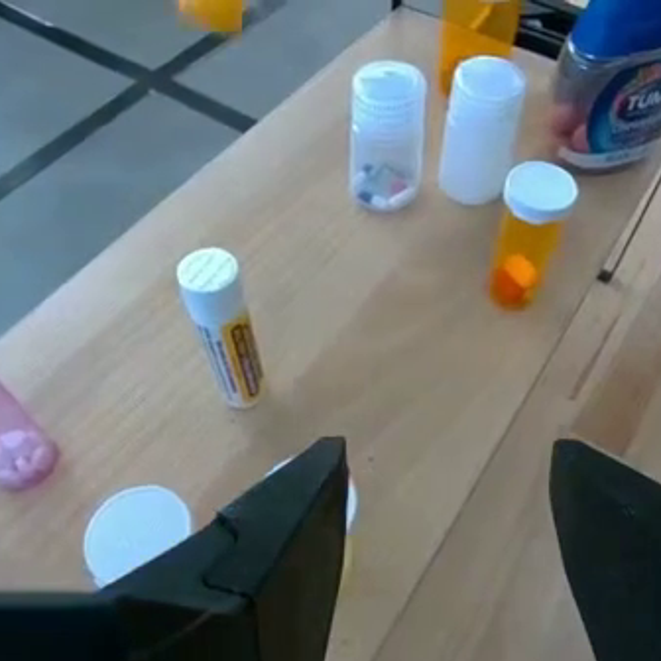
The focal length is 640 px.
Q1. how much further forward from fingertips to the small orange bottle at 467,42
A1. 27.8 cm.

Q2. how much further forward from fingertips to the blue bottle at 638,46
A2. 20.8 cm.

Q3. how much further forward from fingertips to the white-capped bottle at 209,274
A3. 9.1 cm.

Q4. how far left-right is the blue bottle at 638,46 relative to the hand
A4. Right 9.1 cm.

Q5. Side offset from my fingertips to the small orange bottle at 467,42?
A5. Right 2.3 cm.

Q6. Could you tell me how far to the left or right the white-capped bottle at 209,274 is from the fingers?
A6. Left 6.9 cm.

Q7. On the wrist camera, does the arm need to shift up or down to be pointed dead at the white-capped bottle at 209,274?
A7. Up.

